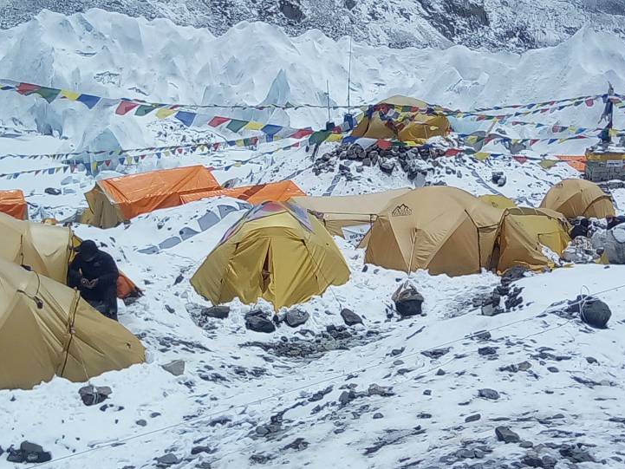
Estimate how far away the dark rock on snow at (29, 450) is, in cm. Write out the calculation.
Edge pixels: (6, 452), (50, 453)
Actual size ≈ 36.3 cm
Apparent size = √((50 - 6)² + (453 - 452)²) = 44 px
Focal length ≈ 750 px
Distance from the camera = focal length · actual size / apparent size = 750 · 36.3 / 44 = 618.7 cm
